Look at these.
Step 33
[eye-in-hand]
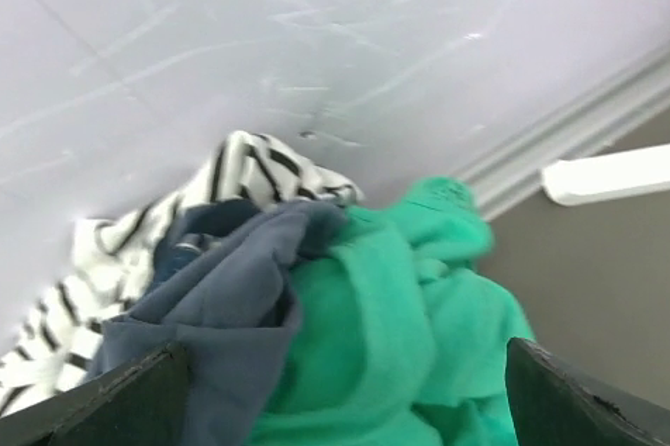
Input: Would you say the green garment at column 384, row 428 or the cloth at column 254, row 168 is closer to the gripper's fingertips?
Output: The green garment
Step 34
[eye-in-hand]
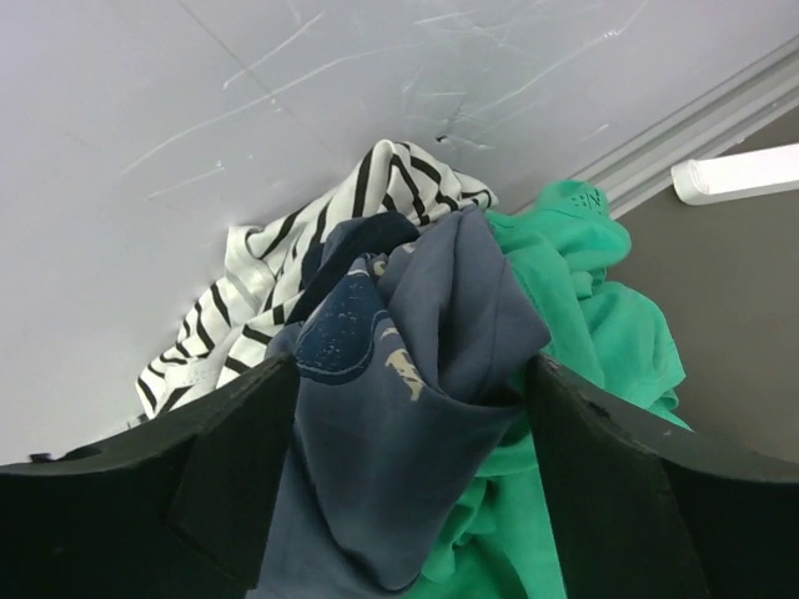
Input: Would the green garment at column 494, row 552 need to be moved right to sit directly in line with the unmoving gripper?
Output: No
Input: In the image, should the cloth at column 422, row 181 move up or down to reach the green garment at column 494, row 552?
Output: Down
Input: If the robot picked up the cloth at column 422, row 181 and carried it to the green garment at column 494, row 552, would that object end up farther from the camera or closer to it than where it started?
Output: Closer
